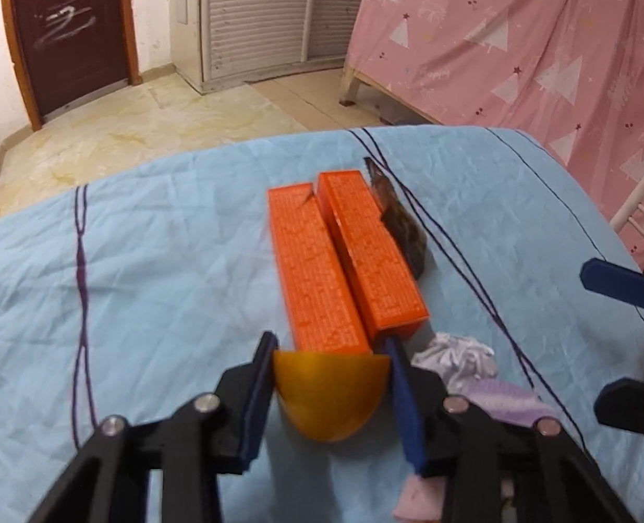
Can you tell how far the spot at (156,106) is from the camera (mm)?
roughly 1627 mm
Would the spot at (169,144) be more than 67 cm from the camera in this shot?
yep
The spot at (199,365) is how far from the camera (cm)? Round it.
roughly 12 cm
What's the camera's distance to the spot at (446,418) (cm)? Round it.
roughly 7 cm
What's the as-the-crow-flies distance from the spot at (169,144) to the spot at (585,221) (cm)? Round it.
roughly 164 cm
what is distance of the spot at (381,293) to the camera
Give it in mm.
roughly 125 mm
